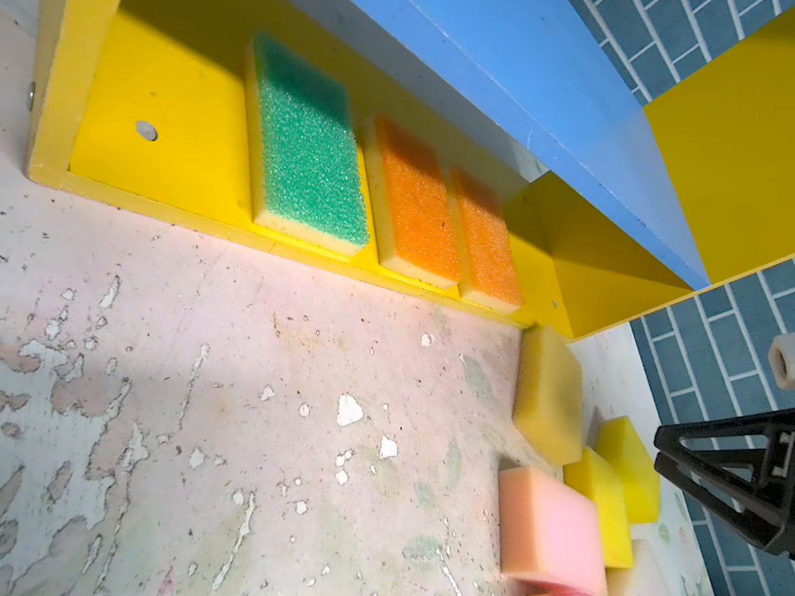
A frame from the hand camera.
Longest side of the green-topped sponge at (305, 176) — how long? It measures roughly 11.5 centimeters.
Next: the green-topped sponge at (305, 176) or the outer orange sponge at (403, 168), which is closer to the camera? The green-topped sponge.
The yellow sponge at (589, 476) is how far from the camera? The camera is 40.6 centimeters from the yellow sponge at (589, 476).
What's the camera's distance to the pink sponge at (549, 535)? 32.4 centimeters.
